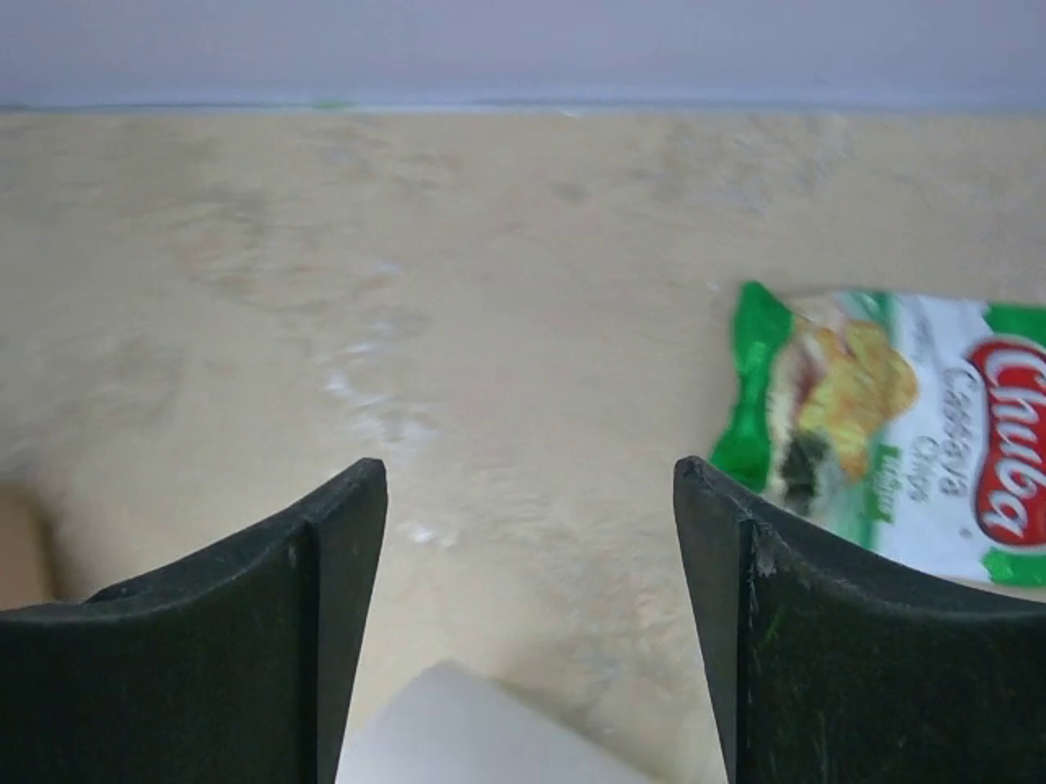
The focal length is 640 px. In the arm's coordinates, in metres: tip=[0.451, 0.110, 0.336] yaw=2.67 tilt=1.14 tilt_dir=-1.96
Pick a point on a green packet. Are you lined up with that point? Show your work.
Green packet: pixel (888, 420)
Going straight down, the gripper lands at: (612, 526)
Offset right in the picture ≈ 0.185 m
Offset up in the picture ≈ 0.064 m
Picture right, in the arm's axes = (cos(yaw), sin(yaw)) = (cos(2.67), sin(2.67)) = (-0.891, 0.454)
Picture up, in the arm's axes = (-sin(yaw), cos(yaw)) = (-0.454, -0.891)
Move = offset right · picture right + offset up · picture up = 0.185 · (-0.891, 0.454) + 0.064 · (-0.454, -0.891) = (-0.194, 0.027) m
Goal = tip + move = (0.451, 0.110) + (-0.194, 0.027) = (0.257, 0.137) m
Length of the move = √((-0.194)² + 0.027²) = 0.196 m
Lined up (within 0.02 m)? 0.196 ≥ 0.02, so no
